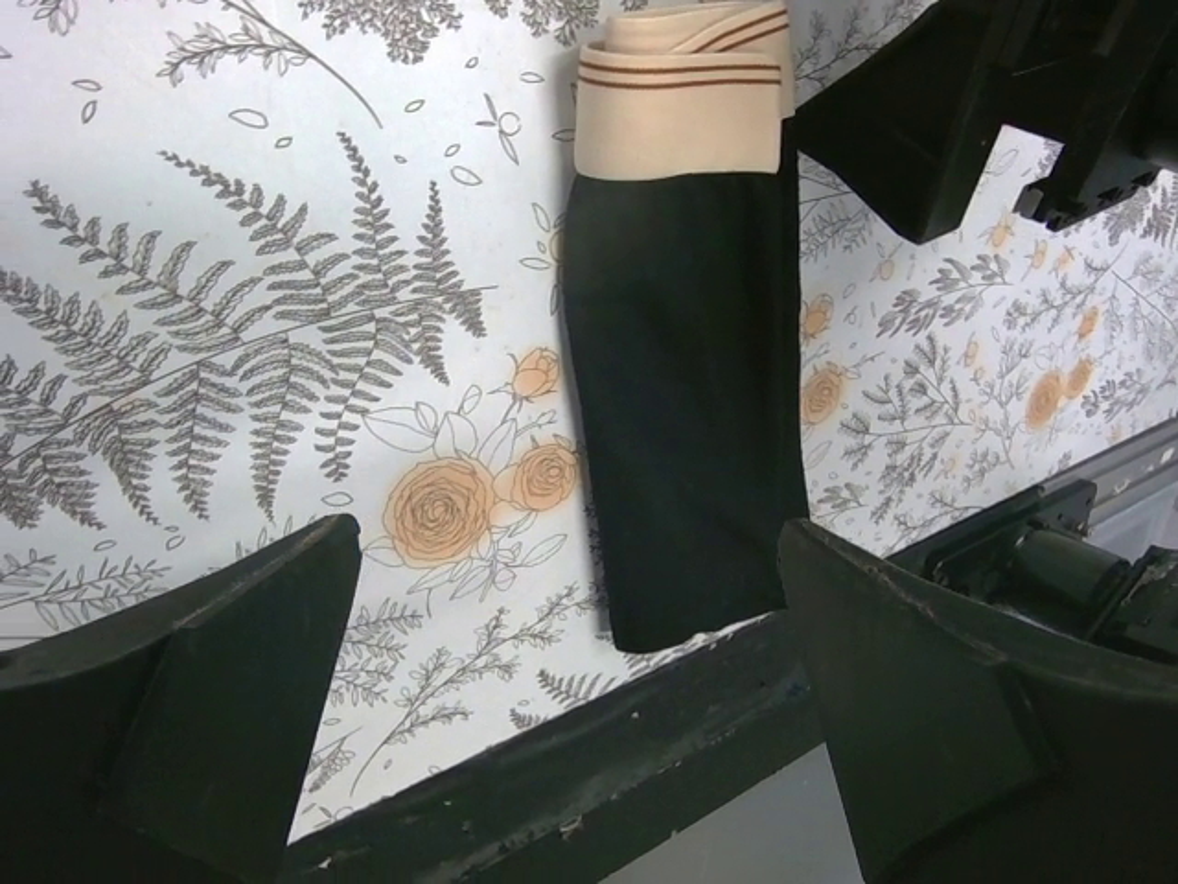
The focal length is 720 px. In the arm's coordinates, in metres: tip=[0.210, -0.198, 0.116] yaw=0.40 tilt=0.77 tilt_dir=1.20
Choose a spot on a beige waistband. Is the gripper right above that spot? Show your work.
Beige waistband: pixel (685, 91)
Spot straight below the gripper: (394, 415)
Gap right in the picture ≈ 0.084 m
Gap up in the picture ≈ 0.095 m
Picture right, in the arm's axes = (cos(yaw), sin(yaw)) = (cos(0.40), sin(0.40)) = (0.921, 0.389)
Picture up, in the arm's axes = (-sin(yaw), cos(yaw)) = (-0.389, 0.921)
Move = gap right × picture right + gap up × picture up = 0.084 × (0.921, 0.389) + 0.095 × (-0.389, 0.921) = (0.040, 0.120) m
New position = tip + move = (0.210, -0.198) + (0.040, 0.120) = (0.250, -0.078) m
Distance to move = √(0.040² + 0.120²) = 0.126 m
Lined up (within 0.02 m)? 0.126 ≥ 0.02, so no
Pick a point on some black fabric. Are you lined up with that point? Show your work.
Black fabric: pixel (681, 266)
Spot straight below the gripper: (394, 415)
Gap right in the picture ≈ 0.102 m
Gap up in the picture ≈ 0.041 m
Picture right, in the arm's axes = (cos(yaw), sin(yaw)) = (cos(0.40), sin(0.40)) = (0.921, 0.389)
Picture up, in the arm's axes = (-sin(yaw), cos(yaw)) = (-0.389, 0.921)
Move = gap right × picture right + gap up × picture up = 0.102 × (0.921, 0.389) + 0.041 × (-0.389, 0.921) = (0.078, 0.077) m
New position = tip + move = (0.210, -0.198) + (0.078, 0.077) = (0.288, -0.121) m
Distance to move = √(0.078² + 0.077²) = 0.110 m
Lined up (within 0.02 m)? 0.110 ≥ 0.02, so no
